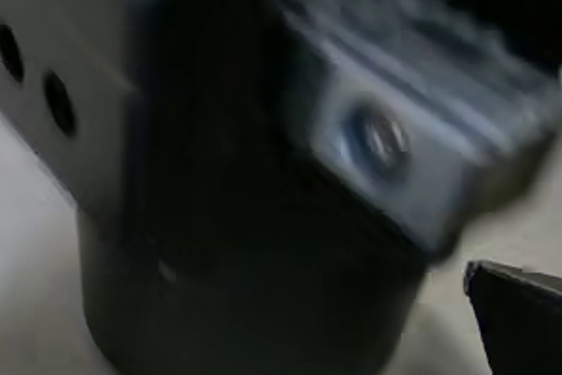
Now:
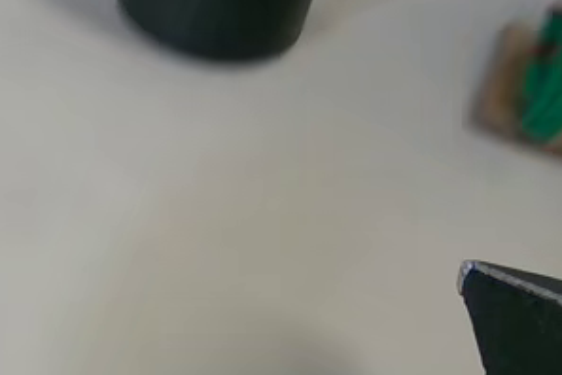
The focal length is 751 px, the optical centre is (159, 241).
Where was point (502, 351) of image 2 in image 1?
on the gripper
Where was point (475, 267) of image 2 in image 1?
on the gripper
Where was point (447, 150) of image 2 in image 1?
out of view
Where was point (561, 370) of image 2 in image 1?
on the gripper
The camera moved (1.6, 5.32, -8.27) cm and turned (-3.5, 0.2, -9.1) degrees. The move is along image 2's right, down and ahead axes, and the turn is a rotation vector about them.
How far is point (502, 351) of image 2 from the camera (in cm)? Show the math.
Match in image 1: it moves with the camera, so can't triangulate
Depth ~ 9.2 cm
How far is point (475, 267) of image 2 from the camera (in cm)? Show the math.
Match in image 1: it moves with the camera, so can't triangulate
Depth ~ 10.0 cm
